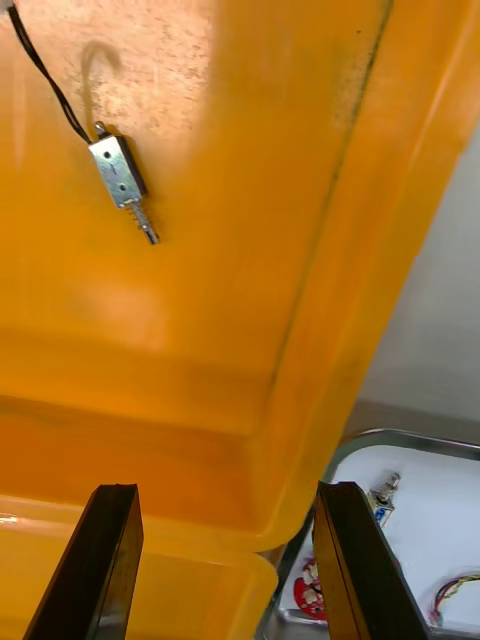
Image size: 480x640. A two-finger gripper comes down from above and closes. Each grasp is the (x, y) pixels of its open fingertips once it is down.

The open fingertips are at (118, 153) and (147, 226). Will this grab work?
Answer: No

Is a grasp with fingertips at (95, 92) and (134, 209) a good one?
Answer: No

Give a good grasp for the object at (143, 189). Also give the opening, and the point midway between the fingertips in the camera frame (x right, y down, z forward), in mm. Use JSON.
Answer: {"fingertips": [[100, 204], [167, 177]], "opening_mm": 37, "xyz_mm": [-47, -58, 191]}

